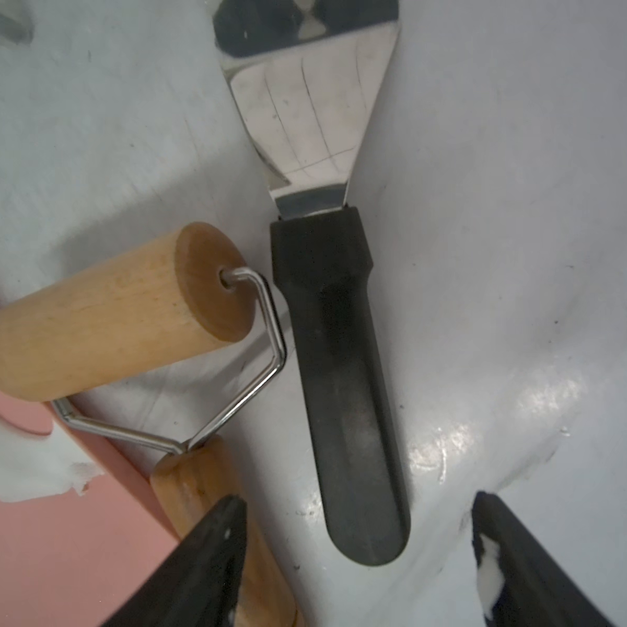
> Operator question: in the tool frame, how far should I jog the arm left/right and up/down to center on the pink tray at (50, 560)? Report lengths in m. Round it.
Move the gripper 0.18 m to the left and 0.12 m down.
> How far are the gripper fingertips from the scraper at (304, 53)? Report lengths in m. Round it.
About 0.13 m straight-line.
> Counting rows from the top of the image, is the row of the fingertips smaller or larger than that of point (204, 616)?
The row number is smaller for the fingertips.
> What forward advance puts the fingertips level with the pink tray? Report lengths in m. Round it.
I'd say 0.06 m.
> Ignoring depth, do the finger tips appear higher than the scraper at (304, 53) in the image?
No.
